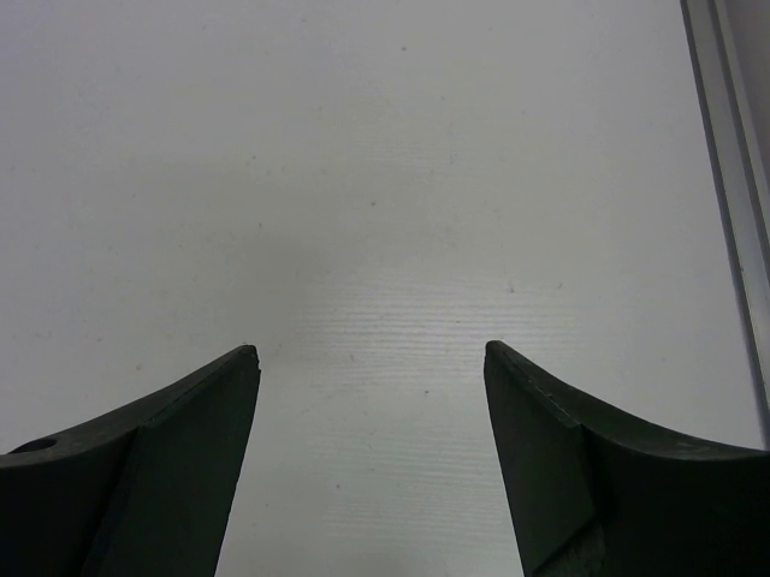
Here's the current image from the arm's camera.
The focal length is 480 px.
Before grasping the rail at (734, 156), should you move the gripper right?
Yep
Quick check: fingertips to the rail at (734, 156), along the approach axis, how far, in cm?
Around 27.2 centimeters forward.
